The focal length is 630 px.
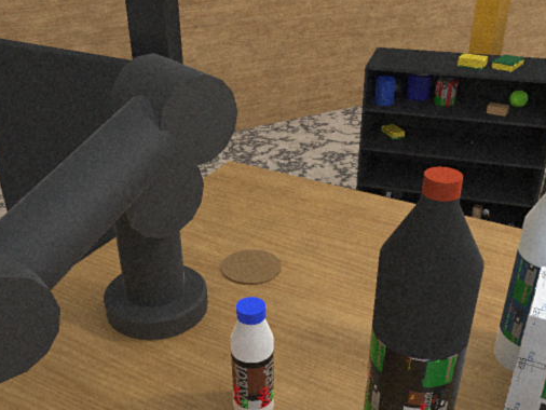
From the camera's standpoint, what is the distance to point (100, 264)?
958 millimetres

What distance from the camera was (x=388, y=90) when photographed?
95.31 inches

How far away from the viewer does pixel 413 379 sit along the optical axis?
0.557 meters

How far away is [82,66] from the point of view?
1726 mm

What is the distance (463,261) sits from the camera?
51.2cm

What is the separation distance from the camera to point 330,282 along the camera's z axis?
3.004 feet

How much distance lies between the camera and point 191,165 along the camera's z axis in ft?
2.414

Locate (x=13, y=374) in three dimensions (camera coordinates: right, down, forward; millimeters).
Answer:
(-230, 150, 548)

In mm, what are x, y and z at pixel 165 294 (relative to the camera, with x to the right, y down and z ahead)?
(-138, 114, 805)

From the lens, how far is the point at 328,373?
0.747 m

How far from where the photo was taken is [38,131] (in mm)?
1934

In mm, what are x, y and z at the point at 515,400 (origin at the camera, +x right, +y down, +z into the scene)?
(249, 201, 643)
